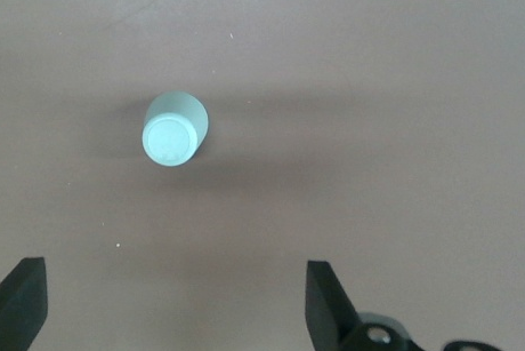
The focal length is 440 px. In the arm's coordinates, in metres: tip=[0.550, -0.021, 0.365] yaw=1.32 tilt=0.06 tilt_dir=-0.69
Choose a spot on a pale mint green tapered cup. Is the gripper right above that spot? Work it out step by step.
Pale mint green tapered cup: at (176, 129)
Going straight down, the gripper lands at: (205, 109)
Offset right in the image ~ -0.027 m
Offset up in the image ~ -0.007 m
Image right, in the arm's axes = (cos(yaw), sin(yaw)) = (cos(1.32), sin(1.32)) = (0.248, 0.969)
Image up, in the arm's axes = (-sin(yaw), cos(yaw)) = (-0.969, 0.248)
Move = offset right * image right + offset up * image up = -0.027 * (0.248, 0.969) + (-0.007) * (-0.969, 0.248) = (0.000, -0.028) m
New position = tip + move = (0.550, -0.021) + (0.000, -0.028) = (0.550, -0.049) m
Distance to move = sqrt(0.000**2 + (-0.028)**2) = 0.028 m
Lined up (within 0.02 m)? 0.028 >= 0.02, so no
